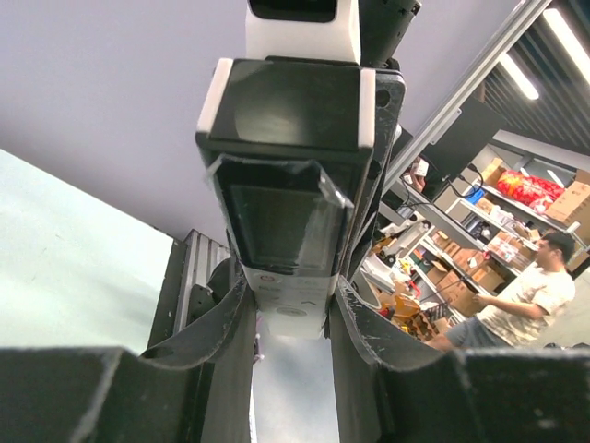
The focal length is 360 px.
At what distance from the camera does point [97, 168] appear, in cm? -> 73.8 centimetres, roughly.
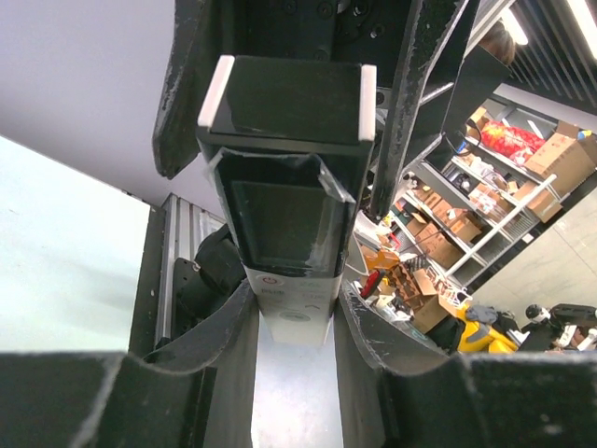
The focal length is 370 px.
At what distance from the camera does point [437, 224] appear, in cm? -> 424.9 centimetres, roughly.
